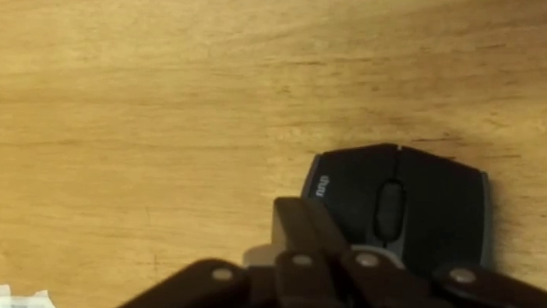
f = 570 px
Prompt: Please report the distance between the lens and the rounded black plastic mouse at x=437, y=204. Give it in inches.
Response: Roughly 7.6 in

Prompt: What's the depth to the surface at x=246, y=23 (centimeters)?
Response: Roughly 21.7 cm

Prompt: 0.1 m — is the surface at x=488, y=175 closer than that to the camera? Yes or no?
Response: No

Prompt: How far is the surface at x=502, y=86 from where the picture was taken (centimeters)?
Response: Roughly 19.7 cm

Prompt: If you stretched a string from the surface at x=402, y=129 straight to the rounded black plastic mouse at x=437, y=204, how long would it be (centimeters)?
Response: Roughly 2.9 cm

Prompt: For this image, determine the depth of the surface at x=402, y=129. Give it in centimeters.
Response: Roughly 20.6 cm

